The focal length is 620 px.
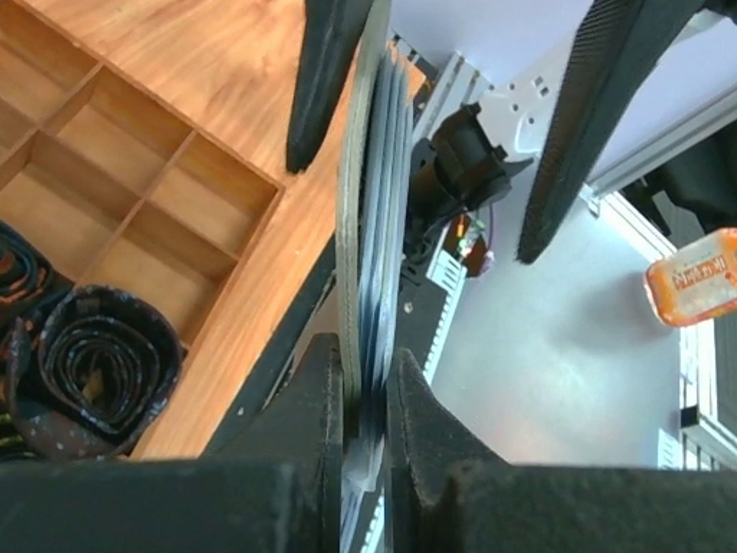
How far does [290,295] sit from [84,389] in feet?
0.645

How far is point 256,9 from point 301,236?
0.279m

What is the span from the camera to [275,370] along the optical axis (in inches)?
20.13

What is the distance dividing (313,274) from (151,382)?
0.211 metres

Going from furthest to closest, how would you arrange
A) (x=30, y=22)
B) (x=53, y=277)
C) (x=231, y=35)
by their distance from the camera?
(x=231, y=35) → (x=30, y=22) → (x=53, y=277)

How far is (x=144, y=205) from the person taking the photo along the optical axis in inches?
18.06

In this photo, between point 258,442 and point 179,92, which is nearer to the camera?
point 258,442

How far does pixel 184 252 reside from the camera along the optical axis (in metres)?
0.489

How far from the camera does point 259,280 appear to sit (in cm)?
53.6

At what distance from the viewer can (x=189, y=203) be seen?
519 mm

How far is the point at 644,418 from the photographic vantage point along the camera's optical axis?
77.4 cm

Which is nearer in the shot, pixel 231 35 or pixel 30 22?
pixel 30 22

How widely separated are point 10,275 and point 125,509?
37.5cm

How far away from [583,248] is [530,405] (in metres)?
0.292

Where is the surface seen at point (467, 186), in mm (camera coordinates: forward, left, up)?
(590, -94, 85)

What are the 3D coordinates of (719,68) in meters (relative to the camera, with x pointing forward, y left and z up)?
(0.767, -0.439, 0.260)

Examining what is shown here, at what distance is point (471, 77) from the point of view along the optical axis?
876 millimetres

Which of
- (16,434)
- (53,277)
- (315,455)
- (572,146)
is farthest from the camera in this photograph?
(53,277)

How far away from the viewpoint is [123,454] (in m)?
0.365

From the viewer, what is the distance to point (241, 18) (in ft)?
2.156

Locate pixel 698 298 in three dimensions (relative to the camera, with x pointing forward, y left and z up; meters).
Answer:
(0.838, -0.450, -0.030)

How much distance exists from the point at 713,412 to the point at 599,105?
903 millimetres

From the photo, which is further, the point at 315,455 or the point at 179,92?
the point at 179,92
